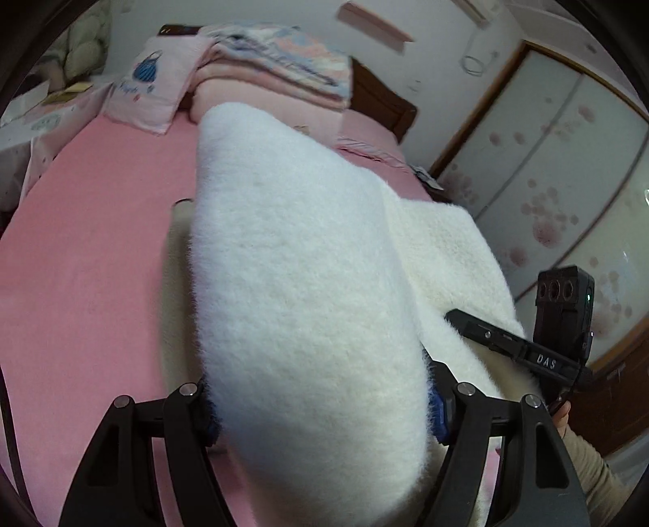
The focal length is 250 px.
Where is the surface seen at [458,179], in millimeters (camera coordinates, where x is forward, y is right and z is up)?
(1847, 1171, 810)

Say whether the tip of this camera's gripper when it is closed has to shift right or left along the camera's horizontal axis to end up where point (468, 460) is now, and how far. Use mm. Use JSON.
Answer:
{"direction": "right", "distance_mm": 38}

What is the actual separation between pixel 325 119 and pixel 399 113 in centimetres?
89.5

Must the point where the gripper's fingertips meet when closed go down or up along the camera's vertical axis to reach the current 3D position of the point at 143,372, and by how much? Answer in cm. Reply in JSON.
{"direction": "down", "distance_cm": 10.6}

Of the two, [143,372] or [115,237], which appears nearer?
[143,372]

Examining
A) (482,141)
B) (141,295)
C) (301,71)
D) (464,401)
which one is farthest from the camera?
(482,141)

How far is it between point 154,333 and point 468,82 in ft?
7.927

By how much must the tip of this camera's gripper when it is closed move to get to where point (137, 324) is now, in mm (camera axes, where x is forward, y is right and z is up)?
(169, -285, -44)

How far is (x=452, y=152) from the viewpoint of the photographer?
72.56 inches

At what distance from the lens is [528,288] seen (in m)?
1.282

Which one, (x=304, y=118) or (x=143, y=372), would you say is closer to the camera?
(x=143, y=372)

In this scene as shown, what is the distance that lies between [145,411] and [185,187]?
0.592 m

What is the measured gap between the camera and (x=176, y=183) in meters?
0.512

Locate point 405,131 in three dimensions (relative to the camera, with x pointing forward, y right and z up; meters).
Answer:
(1.535, 0.583, 1.022)

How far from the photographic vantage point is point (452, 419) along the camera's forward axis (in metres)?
0.067

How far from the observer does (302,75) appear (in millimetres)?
693

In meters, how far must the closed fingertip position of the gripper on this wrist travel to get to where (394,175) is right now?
1.375

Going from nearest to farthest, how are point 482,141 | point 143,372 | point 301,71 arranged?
point 143,372, point 301,71, point 482,141

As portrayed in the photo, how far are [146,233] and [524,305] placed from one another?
1.958 meters

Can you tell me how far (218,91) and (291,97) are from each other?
0.895 feet

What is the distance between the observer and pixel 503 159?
1447mm

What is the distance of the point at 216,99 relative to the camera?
66.1cm

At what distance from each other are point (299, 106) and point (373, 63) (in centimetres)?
91.6

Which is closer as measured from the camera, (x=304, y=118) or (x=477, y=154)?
(x=304, y=118)

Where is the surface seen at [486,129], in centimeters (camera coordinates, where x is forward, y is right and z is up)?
(155.5, 139.2, 123.7)

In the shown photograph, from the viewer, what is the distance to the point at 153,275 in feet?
1.183

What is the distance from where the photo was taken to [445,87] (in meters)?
1.372
